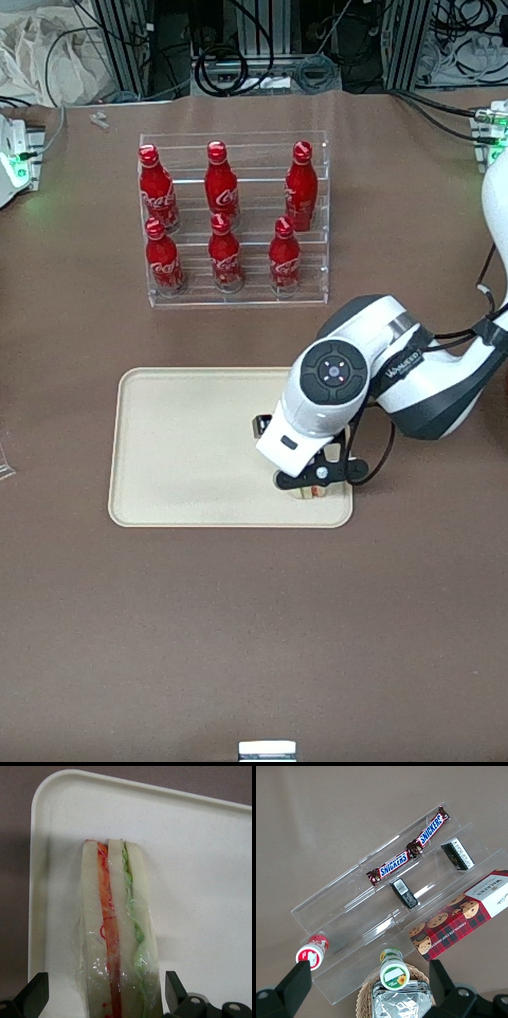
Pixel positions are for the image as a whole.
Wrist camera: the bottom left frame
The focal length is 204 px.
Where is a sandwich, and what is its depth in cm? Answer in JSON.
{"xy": [116, 934], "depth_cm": 12.9}
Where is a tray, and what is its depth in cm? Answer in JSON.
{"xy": [218, 871], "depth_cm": 19.6}
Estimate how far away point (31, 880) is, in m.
0.181
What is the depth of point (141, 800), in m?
0.173
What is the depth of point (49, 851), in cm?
18.0
